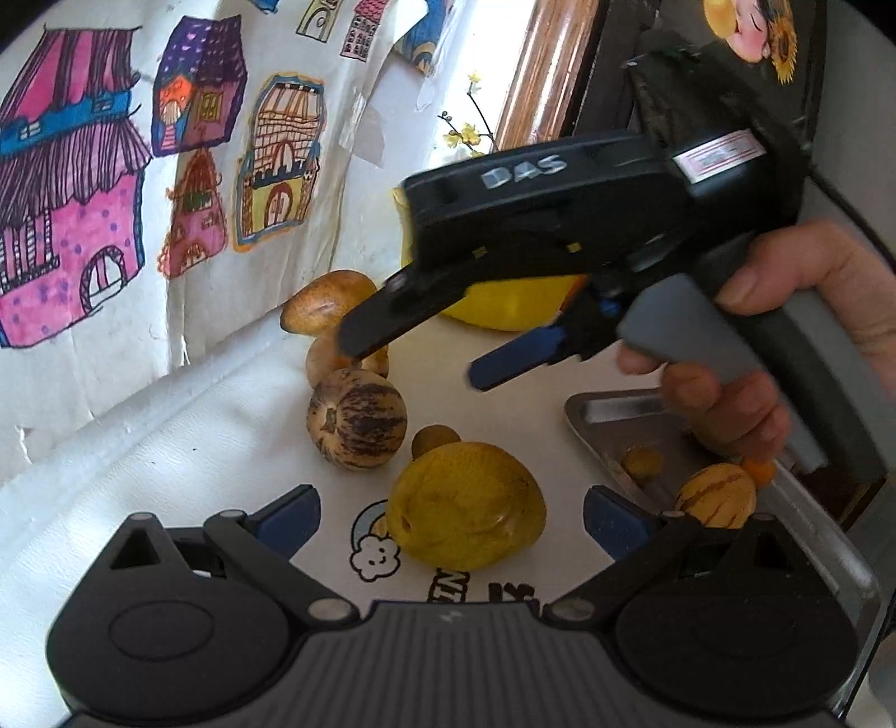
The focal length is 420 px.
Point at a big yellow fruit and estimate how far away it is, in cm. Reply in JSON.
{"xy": [465, 507], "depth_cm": 14.0}
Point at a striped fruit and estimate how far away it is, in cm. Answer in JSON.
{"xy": [356, 413], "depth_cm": 17.7}
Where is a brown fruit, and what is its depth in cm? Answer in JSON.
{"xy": [318, 307], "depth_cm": 27.1}
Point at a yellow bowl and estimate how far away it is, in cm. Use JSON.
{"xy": [524, 304], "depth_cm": 35.8}
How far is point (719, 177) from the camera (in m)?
0.095
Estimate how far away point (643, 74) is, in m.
0.108
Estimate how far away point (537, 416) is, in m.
0.289
